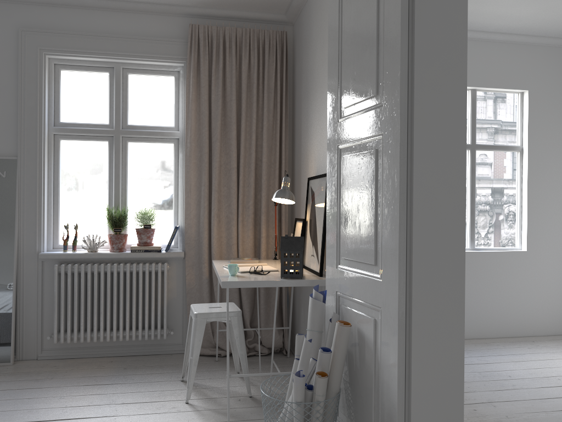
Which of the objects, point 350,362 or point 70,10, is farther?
point 70,10

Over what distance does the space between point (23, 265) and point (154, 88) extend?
1731mm

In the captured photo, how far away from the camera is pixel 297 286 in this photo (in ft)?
8.97

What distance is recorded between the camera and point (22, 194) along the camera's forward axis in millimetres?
3722

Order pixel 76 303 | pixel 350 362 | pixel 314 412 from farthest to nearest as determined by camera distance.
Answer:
pixel 76 303 → pixel 350 362 → pixel 314 412

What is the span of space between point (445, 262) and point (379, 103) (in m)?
0.70

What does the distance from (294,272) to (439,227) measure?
1056 mm

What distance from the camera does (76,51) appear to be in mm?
3791

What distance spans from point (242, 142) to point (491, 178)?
573 cm

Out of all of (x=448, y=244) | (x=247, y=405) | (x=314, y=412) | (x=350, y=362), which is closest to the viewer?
(x=448, y=244)

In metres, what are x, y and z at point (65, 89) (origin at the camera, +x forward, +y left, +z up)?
(3.91, 1.73, 0.96)

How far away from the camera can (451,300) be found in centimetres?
192

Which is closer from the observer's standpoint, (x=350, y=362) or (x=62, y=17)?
(x=350, y=362)

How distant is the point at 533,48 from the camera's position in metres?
4.56

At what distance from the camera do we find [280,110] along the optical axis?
160 inches

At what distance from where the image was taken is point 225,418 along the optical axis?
8.93ft

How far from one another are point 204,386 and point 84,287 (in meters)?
1.25

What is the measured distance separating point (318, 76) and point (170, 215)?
169 centimetres

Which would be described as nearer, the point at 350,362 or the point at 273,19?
the point at 350,362

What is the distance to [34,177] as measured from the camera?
374 centimetres

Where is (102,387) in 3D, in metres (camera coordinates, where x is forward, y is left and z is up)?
(3.17, 1.16, -1.16)

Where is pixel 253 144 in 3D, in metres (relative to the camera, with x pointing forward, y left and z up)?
(3.95, 0.22, 0.53)

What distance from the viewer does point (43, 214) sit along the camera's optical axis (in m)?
3.77
